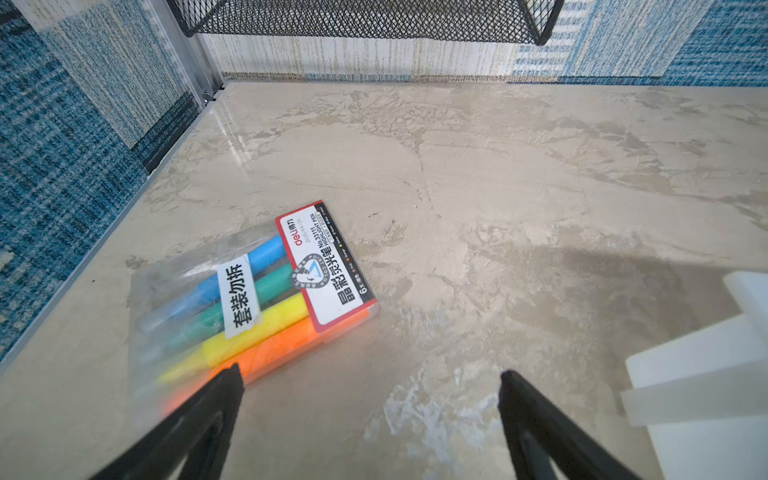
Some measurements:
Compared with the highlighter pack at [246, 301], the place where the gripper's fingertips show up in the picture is lower.
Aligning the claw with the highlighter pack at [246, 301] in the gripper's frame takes 75 mm to the left and 23 mm down.
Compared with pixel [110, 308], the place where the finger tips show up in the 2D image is lower.
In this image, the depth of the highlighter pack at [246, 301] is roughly 167 mm.
